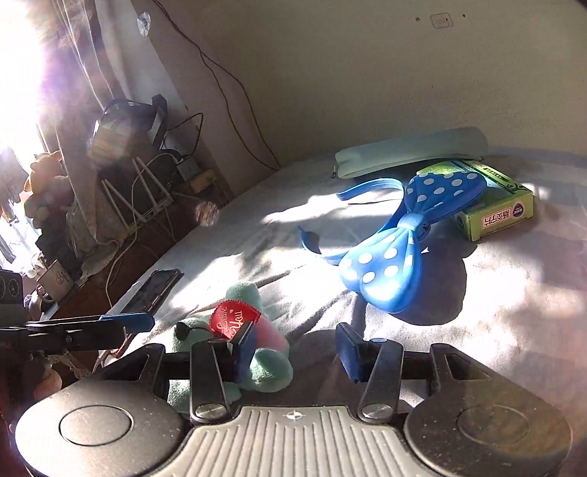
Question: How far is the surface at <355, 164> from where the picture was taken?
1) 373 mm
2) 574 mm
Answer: 1

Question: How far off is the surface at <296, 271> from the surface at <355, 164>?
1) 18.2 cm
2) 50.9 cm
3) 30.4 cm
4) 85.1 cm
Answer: 1

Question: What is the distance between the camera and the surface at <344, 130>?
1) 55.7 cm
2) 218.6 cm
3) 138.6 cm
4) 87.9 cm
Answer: 1

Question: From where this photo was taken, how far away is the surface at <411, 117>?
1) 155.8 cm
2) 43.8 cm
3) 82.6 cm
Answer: 2

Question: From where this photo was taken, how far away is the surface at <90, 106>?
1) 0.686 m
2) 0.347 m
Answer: 1

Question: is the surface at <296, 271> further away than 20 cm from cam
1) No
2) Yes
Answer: 2

